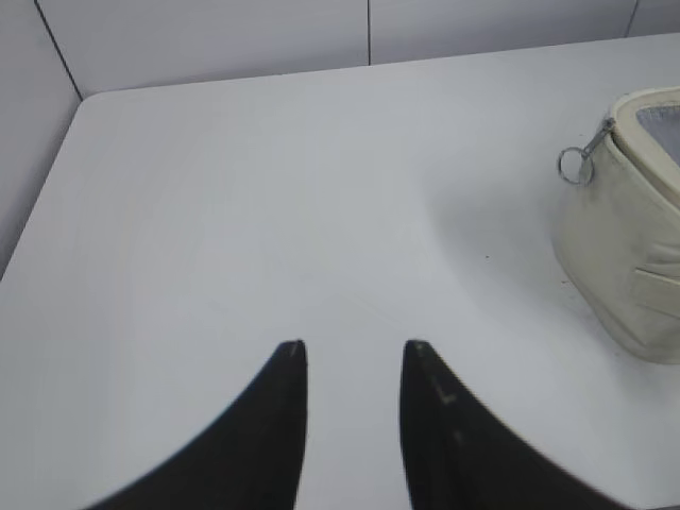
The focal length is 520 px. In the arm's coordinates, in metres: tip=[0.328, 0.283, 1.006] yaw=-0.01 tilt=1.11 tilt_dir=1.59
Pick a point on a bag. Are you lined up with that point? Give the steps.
Bag: pixel (627, 244)
Spot straight below the gripper: below the image
Error right in the image ≈ 0.179 m
Error up in the image ≈ 0.181 m
Image right, in the arm's axes = (cos(yaw), sin(yaw)) = (cos(-0.01), sin(-0.01)) = (1.000, -0.010)
Image up, in the arm's axes = (-sin(yaw), cos(yaw)) = (0.010, 1.000)
Move = error right · image right + error up · image up = 0.179 · (1.000, -0.010) + 0.181 · (0.010, 1.000) = (0.181, 0.179) m
Goal = tip + move = (0.328, 0.283) + (0.181, 0.179) = (0.509, 0.462) m
Length of the move = √(0.181² + 0.179²) = 0.255 m
Lined up (within 0.02 m)? 0.255 ≥ 0.02, so no
